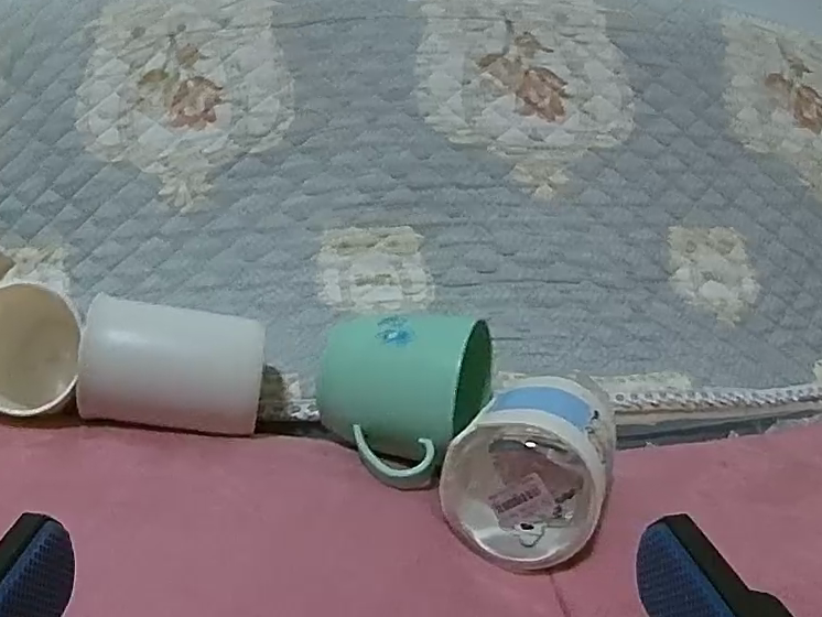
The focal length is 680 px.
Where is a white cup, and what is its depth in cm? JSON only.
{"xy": [170, 367], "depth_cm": 38.6}
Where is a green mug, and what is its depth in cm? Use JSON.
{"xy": [402, 381], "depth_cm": 37.4}
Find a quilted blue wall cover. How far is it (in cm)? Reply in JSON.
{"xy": [690, 203], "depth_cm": 52.9}
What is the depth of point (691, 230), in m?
0.527
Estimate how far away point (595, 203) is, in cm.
53.0
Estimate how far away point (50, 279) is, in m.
0.526
